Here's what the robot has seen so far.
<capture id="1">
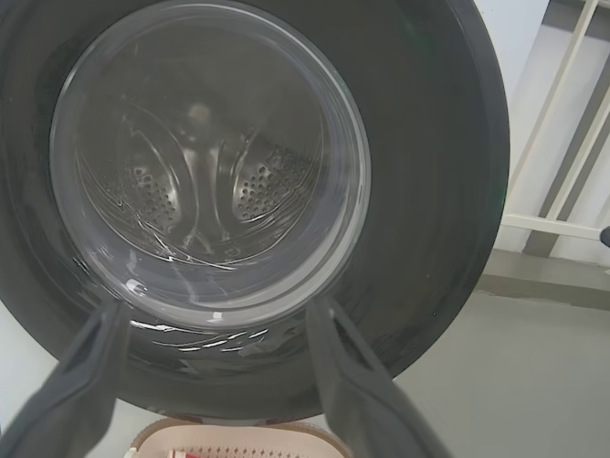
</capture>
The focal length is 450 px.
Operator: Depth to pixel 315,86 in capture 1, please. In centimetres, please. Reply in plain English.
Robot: The distance from the camera to pixel 315,86 in capture 1 comes out to 44.6 cm.
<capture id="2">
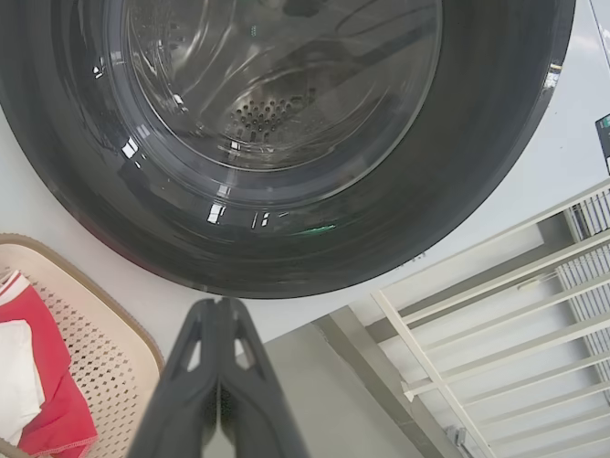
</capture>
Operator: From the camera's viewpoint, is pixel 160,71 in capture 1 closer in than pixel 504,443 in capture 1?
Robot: Yes.
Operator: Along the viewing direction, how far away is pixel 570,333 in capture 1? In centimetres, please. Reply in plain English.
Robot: In camera coordinates, pixel 570,333 in capture 1 has a depth of 150.2 cm.
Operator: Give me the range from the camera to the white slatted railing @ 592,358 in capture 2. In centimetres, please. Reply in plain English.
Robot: The white slatted railing @ 592,358 in capture 2 sits 216.8 cm from the camera.
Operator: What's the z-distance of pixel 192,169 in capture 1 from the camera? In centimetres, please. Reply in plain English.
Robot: In camera coordinates, pixel 192,169 in capture 1 has a depth of 48.5 cm.
